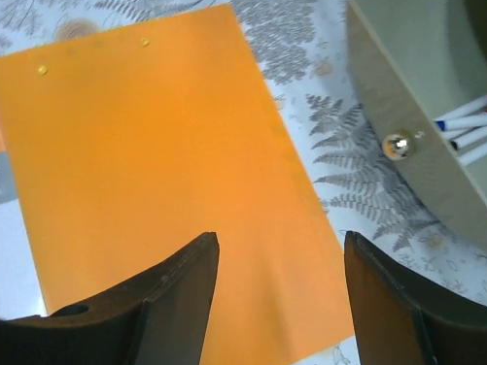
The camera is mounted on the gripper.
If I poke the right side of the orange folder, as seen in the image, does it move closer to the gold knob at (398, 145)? no
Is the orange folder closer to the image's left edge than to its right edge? yes
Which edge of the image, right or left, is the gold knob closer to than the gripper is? right
